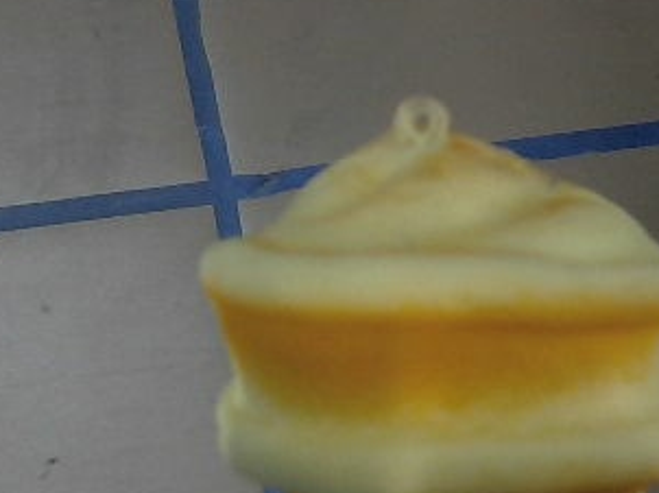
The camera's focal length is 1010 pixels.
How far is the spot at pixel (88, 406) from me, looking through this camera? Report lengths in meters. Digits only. 0.441
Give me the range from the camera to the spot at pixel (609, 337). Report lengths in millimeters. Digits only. 121
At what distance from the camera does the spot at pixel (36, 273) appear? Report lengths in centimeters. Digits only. 42.3
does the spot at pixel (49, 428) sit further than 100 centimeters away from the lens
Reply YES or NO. NO
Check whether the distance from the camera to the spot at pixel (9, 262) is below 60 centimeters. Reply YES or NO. YES
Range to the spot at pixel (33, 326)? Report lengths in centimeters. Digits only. 43.0
